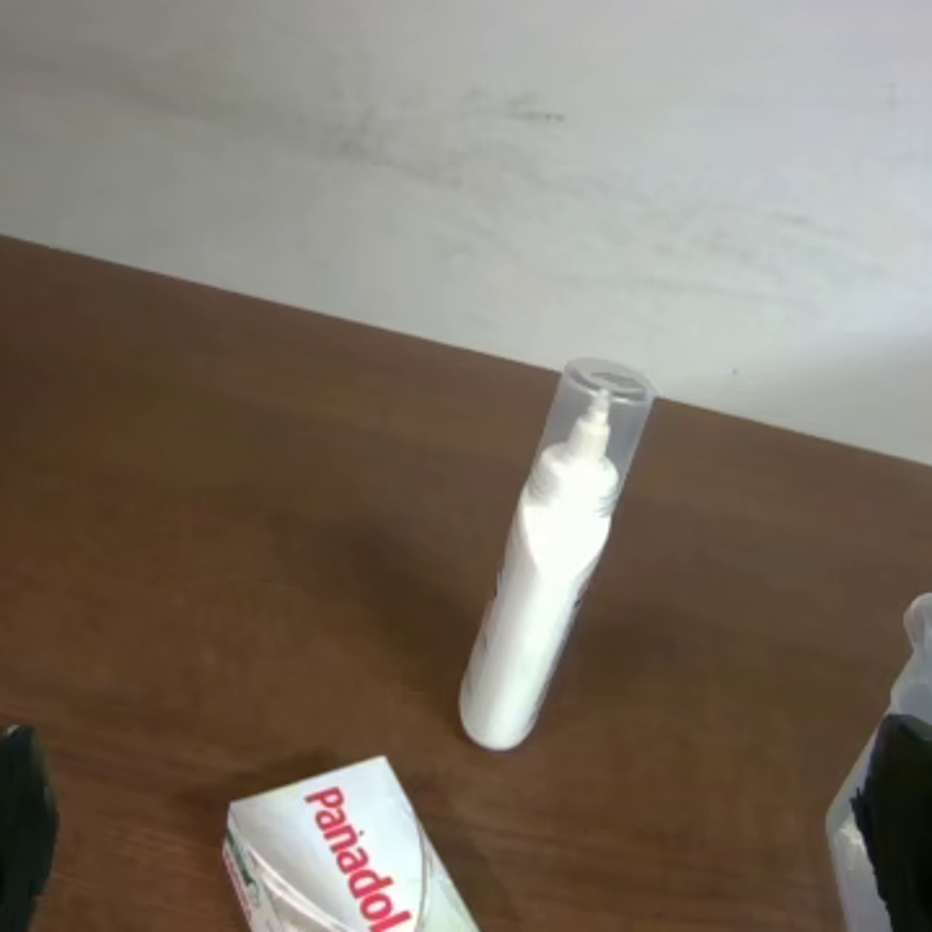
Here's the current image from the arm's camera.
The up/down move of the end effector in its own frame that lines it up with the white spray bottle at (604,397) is 0.021 m down.
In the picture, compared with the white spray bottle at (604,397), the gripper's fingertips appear lower.
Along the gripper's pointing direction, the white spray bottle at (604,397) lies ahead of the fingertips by 0.169 m.
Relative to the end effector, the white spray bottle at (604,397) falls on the right.
